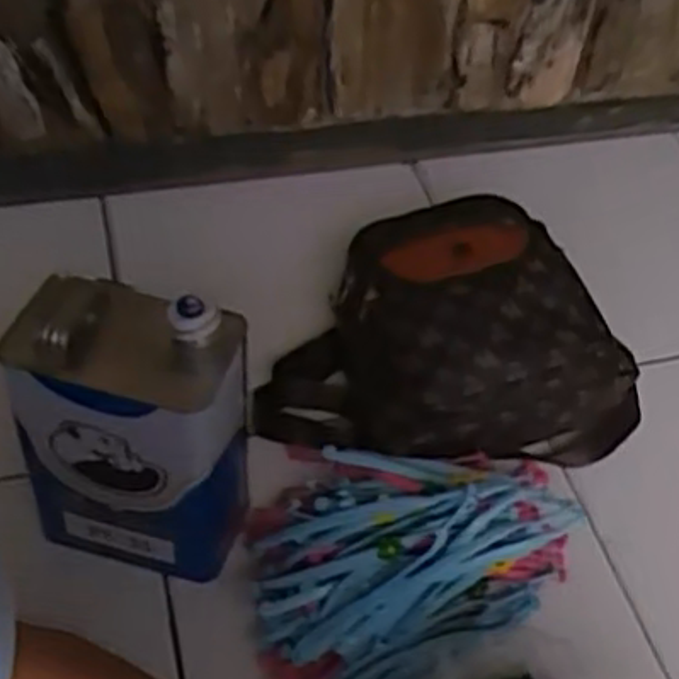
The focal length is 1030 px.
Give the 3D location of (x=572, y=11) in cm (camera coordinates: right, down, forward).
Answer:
(28.2, -39.8, 121.1)

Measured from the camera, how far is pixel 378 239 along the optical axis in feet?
3.369

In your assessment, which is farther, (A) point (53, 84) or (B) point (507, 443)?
(A) point (53, 84)

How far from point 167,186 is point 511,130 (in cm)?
43.9

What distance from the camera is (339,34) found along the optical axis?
116.0 centimetres

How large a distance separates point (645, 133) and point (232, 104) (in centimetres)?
56.6

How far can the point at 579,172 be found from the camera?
131.1cm

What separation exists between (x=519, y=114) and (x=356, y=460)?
23.38 inches

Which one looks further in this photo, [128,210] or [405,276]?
[128,210]

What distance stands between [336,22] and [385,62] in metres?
0.090

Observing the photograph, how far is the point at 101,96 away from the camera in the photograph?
1.125 m

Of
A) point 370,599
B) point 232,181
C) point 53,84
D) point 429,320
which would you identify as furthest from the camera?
point 232,181

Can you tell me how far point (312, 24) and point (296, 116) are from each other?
0.115m

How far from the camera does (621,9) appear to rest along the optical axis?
1.228 metres

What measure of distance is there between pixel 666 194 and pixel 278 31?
0.543 m

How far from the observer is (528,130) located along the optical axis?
1.307 meters

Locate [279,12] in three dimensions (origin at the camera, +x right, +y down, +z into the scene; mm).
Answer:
(-65, -358, 1121)

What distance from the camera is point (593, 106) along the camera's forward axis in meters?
1.321

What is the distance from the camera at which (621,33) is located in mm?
1253

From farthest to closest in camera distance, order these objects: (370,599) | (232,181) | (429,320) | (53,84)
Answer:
1. (232,181)
2. (53,84)
3. (429,320)
4. (370,599)

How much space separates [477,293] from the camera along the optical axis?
939 mm

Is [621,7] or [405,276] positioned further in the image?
[621,7]

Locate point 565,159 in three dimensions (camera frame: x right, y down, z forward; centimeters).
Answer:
(29.7, -23.7, 132.0)
